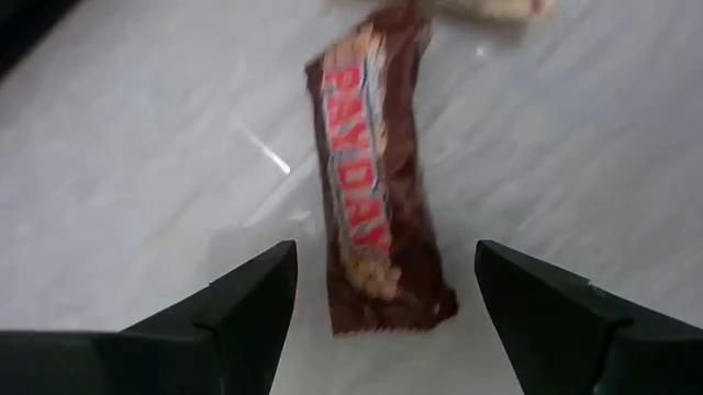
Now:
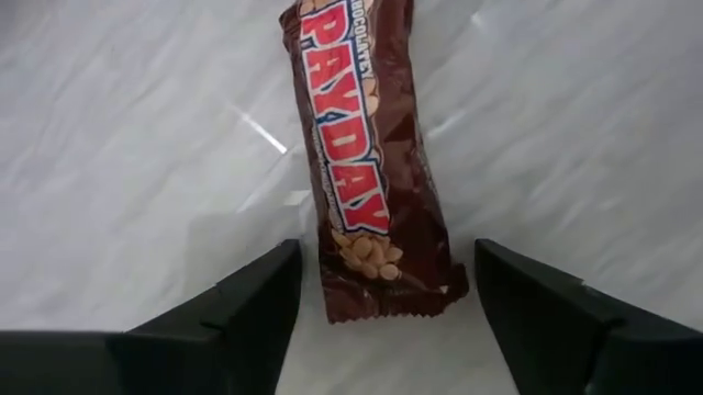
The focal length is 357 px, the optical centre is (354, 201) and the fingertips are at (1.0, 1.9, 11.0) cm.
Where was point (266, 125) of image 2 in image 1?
[284, 156]
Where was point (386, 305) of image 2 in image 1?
[384, 320]
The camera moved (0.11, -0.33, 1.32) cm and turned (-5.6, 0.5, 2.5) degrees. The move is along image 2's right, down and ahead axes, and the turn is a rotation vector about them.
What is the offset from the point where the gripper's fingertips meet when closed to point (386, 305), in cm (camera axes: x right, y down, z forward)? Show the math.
Match in image 1: (384, 320)
Lens distortion: small
Without the rotation = (384, 320) rotated by (5.6, -0.5, -2.5) degrees = (384, 281)
Disparity in y = 281 - 305 = -24 px
Pixels from centre = 281 - 201 = 80 px
Depth = (focal length * move down - pixels from centre * move ahead) / disparity = (357 * (-0.33) - 80 * 1.32) / (-24) = (-117.81 - 105.6) / (-24) = -223.41 / (-24) = 9.3 cm
Right of the camera = (x - centre x) * depth / focal length = (386 - 354) * 9.3 / 357 = 0.8 cm
Down from the camera = (y - centre y) * depth / focal length = (305 - 201) * 9.3 / 357 = 2.7 cm
Offset = (right, down, depth) - fingertips = (0.8, 2.7, 9.3) - (1.0, 1.9, 11.0) = (-0.2, 0.8, -1.7) cm
Would closing now pinch that exact spot? yes
